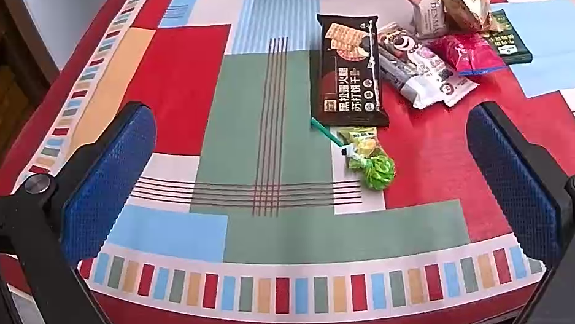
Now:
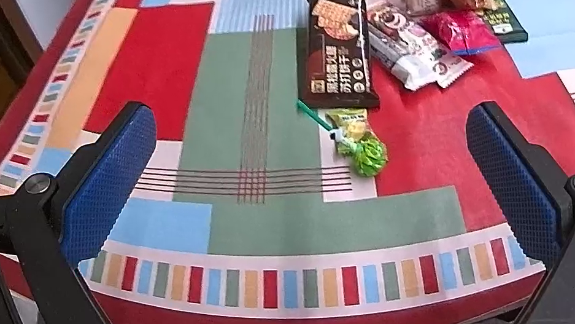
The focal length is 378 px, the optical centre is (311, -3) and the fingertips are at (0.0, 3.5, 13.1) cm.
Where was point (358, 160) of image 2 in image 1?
[367, 175]
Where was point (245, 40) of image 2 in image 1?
[260, 62]
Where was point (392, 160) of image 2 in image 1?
[400, 175]
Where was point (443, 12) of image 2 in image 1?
[451, 35]
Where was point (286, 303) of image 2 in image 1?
[297, 308]
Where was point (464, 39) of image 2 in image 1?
[470, 60]
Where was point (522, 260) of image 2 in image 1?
[524, 270]
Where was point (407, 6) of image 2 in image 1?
[416, 29]
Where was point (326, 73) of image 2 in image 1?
[338, 93]
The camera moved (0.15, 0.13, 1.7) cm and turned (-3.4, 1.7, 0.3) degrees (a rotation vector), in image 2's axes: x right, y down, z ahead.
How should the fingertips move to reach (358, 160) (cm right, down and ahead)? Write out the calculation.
Same point in image 1: (367, 175)
Lens distortion: too large to triangulate
Estimated depth ≈ 24.7 cm
Right of the camera ≈ 3.3 cm
Down from the camera ≈ 11.5 cm
From the fingertips = (right, down, depth) - fingertips = (3.3, 11.5, 24.7) - (0.0, 3.5, 13.1) = (3.3, 8.0, 11.6) cm
If I closed now, would that point be between the fingertips? no
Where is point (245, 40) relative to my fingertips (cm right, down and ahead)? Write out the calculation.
Same point in image 1: (260, 62)
Lens distortion: small
Corrected for the turn = (260, 62) rotated by (3.4, -1.7, -0.3) degrees = (249, 40)
Disparity in x = 249 - 245 = 4 px, too small to triangulate
Estimated depth ≈ 36.9 cm
Right of the camera = (x - centre x) × depth / focal length = (245 - 311) × 36.9 / 378 = -6.4 cm
Down from the camera = (y - centre y) × depth / focal length = (40 - (-3)) × 36.9 / 378 = 4.2 cm
From the fingertips = (right, down, depth) - fingertips = (-6.4, 4.2, 36.9) - (0.0, 3.5, 13.1) = (-6.4, 0.7, 23.8) cm
If I closed now, would that point be between the fingertips? no
